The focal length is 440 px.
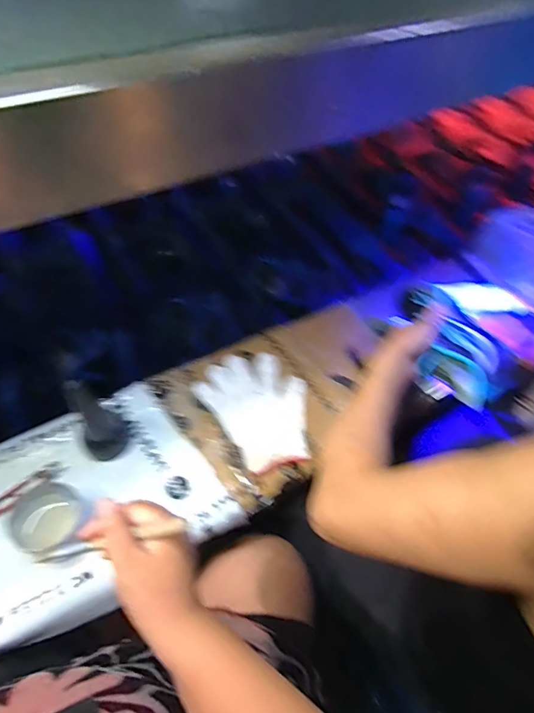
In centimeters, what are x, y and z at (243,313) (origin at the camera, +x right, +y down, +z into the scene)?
(-4.2, -7.5, 83.0)

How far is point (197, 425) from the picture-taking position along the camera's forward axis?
653mm

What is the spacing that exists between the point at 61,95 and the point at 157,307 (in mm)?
446

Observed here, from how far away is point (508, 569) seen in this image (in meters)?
0.35

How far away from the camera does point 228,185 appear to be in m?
1.00

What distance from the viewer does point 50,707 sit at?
1.078 ft

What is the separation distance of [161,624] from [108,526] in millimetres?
86

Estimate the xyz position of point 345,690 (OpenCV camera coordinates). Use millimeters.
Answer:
(148, 626, 777)

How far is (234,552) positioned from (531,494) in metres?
0.42

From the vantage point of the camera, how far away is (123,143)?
0.40 meters

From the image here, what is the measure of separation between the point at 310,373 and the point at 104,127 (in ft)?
1.46

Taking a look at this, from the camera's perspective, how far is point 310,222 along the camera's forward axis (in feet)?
3.36

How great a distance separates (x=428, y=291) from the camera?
685 millimetres

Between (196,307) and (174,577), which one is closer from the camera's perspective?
(174,577)

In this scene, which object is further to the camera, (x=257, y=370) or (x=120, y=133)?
(x=257, y=370)

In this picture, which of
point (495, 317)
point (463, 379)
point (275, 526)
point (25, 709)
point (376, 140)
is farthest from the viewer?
point (376, 140)

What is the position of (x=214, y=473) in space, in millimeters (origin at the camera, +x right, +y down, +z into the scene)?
(-73, 164, 608)

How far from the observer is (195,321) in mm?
802

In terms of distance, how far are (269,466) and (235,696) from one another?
316 mm

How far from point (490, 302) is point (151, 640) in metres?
0.77

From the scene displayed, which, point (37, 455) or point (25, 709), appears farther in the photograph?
point (37, 455)

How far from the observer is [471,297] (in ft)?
2.67

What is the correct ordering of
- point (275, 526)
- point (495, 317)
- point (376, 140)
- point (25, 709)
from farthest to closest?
point (376, 140)
point (495, 317)
point (275, 526)
point (25, 709)
